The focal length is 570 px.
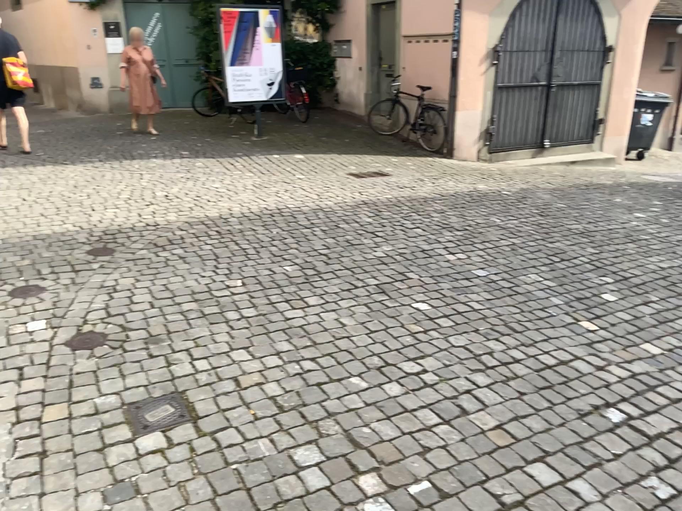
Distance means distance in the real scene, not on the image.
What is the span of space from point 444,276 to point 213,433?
7.17 ft

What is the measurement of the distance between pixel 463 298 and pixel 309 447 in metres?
1.76

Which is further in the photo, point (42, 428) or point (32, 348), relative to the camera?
point (32, 348)

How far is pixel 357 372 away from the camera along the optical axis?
2617 millimetres

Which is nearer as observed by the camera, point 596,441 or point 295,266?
point 596,441

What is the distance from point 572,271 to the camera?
4.13 meters

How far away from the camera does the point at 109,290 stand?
342 centimetres

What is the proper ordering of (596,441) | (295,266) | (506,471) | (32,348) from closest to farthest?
(506,471), (596,441), (32,348), (295,266)

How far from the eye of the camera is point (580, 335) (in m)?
3.13

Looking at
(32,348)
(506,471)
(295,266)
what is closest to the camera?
(506,471)

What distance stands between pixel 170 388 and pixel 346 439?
816 millimetres

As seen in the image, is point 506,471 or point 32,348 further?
point 32,348

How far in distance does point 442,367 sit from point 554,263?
1.99m

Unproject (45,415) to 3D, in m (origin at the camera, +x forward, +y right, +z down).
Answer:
(2.22, -1.14, 0.63)

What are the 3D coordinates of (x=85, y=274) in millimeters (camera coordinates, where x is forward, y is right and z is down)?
(3664, -1618, 119)

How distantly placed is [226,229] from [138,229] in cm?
70

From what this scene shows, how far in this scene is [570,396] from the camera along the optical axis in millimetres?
2518

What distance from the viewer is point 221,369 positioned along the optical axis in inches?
102

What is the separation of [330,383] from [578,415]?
3.47 feet

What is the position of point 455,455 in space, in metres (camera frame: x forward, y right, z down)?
(2.10, 0.45, 0.74)

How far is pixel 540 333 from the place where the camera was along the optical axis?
10.3 ft

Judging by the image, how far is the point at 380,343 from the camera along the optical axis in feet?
9.54

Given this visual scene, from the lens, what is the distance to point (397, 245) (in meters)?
4.51
